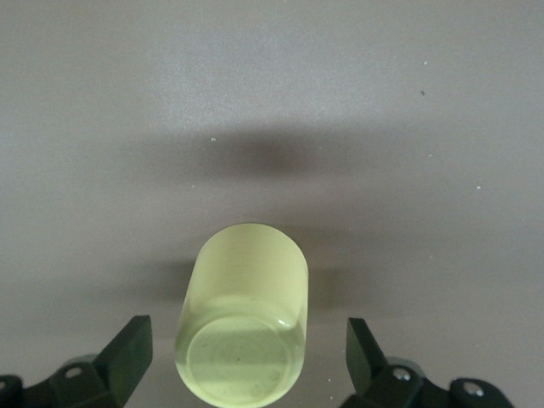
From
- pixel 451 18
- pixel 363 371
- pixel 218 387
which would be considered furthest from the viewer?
pixel 451 18

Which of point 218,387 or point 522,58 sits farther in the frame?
point 522,58

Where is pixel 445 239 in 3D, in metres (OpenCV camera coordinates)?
(0.112, 0.023, 0.213)

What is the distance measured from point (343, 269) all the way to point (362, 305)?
0.030 m

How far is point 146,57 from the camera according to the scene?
0.192 m

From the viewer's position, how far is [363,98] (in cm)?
19.5

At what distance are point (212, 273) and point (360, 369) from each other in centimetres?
7.7

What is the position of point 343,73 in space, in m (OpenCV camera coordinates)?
(0.041, -0.076, 0.193)

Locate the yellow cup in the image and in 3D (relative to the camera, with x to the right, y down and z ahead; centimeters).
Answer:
[246, 329], at (-1.0, 5.1, 13.4)

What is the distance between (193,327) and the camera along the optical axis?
13.7cm

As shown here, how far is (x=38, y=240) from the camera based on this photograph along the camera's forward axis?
21.6 cm

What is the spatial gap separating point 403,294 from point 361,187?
0.079m

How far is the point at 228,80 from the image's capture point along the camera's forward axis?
0.637 ft

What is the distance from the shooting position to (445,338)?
0.227 metres

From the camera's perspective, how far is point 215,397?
0.144m

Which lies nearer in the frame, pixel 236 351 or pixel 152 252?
pixel 236 351

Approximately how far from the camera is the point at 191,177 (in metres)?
0.207

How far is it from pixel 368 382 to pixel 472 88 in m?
0.175
